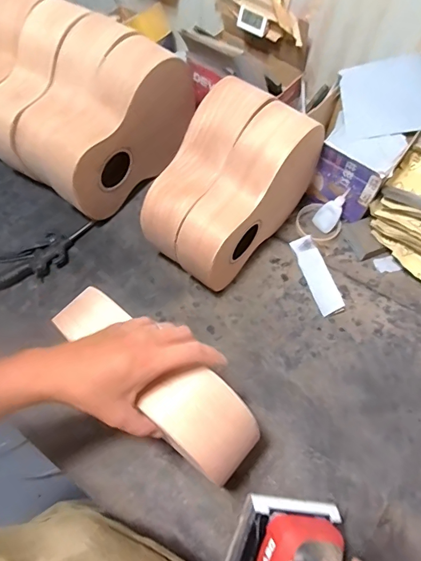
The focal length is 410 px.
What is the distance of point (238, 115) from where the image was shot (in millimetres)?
596

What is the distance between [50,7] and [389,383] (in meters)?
0.824

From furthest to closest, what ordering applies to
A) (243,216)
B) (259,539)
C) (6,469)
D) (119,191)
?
(6,469), (119,191), (243,216), (259,539)

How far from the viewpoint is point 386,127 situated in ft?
2.397

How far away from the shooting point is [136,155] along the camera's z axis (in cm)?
73.1

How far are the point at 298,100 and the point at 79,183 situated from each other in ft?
1.526

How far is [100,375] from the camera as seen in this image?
1.219 ft

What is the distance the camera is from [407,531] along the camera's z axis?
1.812 ft

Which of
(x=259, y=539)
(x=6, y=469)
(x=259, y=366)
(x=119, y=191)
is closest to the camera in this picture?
(x=259, y=539)

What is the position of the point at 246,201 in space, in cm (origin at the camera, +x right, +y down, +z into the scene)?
(5.2, -11.3, 59.0)

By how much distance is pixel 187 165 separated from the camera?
0.629m

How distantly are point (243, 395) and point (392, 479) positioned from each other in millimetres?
245

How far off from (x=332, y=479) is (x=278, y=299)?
0.962 ft

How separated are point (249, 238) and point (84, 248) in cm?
30.7

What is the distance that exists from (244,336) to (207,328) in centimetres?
6.4

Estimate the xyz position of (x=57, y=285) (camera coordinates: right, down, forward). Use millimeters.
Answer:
(-267, 9, 720)

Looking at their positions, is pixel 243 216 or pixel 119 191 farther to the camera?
pixel 119 191

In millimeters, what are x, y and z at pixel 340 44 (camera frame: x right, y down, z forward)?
(223, -403, 707)

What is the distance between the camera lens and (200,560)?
53.4 centimetres

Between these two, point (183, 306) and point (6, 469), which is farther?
point (6, 469)

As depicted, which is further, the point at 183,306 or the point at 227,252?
the point at 183,306

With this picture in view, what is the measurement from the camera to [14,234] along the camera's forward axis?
768mm

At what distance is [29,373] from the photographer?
360 millimetres
